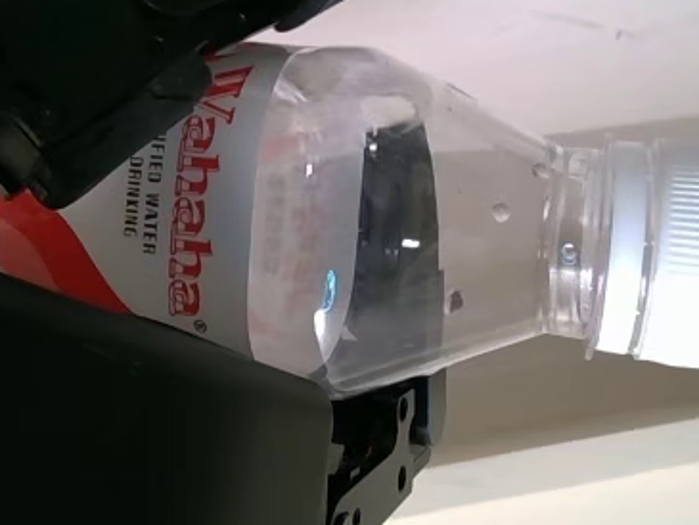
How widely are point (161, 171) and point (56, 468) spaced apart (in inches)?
1.70

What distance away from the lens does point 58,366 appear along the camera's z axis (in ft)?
0.205

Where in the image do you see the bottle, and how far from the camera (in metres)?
[382,221], 0.102 metres

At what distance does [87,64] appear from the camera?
0.242ft

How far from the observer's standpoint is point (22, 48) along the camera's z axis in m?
0.071

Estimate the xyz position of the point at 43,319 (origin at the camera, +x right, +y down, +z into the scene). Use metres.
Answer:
(-0.026, 0.005, 0.063)

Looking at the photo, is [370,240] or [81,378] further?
[370,240]

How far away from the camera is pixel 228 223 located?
0.095 meters

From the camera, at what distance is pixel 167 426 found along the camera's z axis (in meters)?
0.071

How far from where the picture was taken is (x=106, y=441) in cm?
6.6

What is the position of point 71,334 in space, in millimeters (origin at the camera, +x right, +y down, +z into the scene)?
(-24, 6, 64)

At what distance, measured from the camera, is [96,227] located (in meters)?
0.096

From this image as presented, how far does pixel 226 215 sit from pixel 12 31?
3.5 centimetres

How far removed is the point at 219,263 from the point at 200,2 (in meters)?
0.033

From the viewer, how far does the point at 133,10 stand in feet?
0.252
